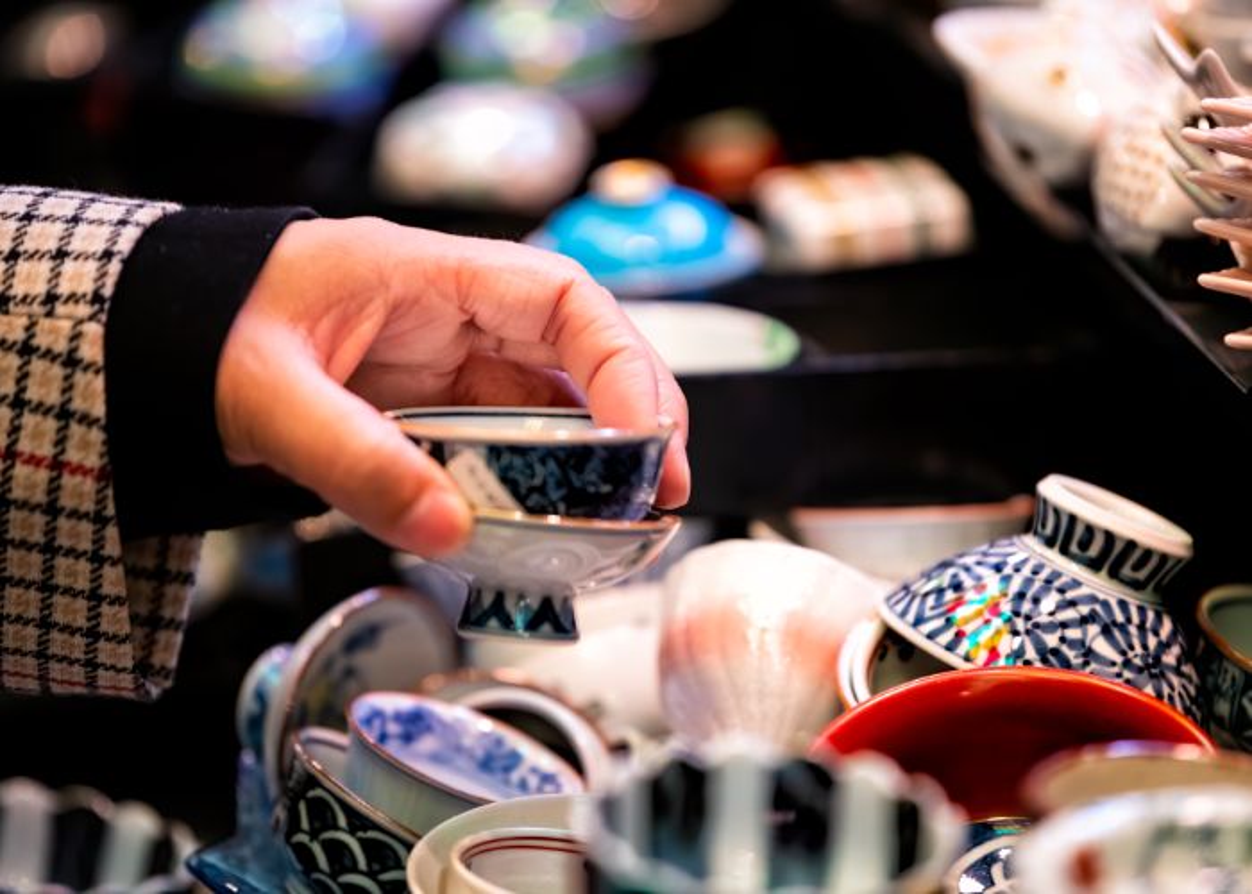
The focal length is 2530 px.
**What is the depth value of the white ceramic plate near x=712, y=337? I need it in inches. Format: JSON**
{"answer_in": 49.3}

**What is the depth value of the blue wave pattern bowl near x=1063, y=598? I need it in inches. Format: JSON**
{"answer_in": 29.7}

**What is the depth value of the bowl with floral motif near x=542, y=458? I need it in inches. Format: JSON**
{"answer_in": 26.8}

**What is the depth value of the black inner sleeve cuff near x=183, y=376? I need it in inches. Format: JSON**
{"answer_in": 27.5}

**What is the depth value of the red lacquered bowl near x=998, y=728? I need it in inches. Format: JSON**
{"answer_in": 28.5}

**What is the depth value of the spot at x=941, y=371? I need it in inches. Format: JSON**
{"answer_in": 43.8}

